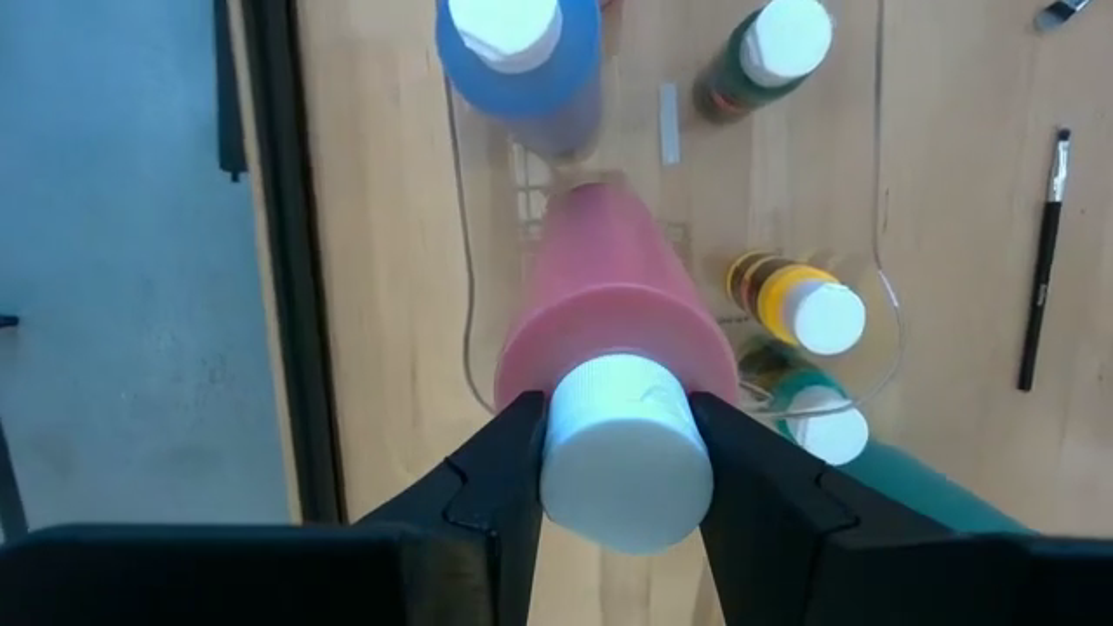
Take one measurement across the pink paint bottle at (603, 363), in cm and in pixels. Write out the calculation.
Actual span ≈ 4.4 cm
Edges: (509, 340), (734, 395)
Apparent span = √((734 − 509)² + (395 − 340)²) = 232 px
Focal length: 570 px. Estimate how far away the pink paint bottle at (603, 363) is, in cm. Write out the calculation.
Depth = focal length × actual span ÷ apparent span = 570 × 4.4 ÷ 232 = 10.8 cm
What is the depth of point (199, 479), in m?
1.264
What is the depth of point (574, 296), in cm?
10.5
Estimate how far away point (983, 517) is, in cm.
21.6
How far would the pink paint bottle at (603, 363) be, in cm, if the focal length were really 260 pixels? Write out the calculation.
Depth = focal length × actual span ÷ apparent span = 260 × 4.4 ÷ 232 = 4.9 cm
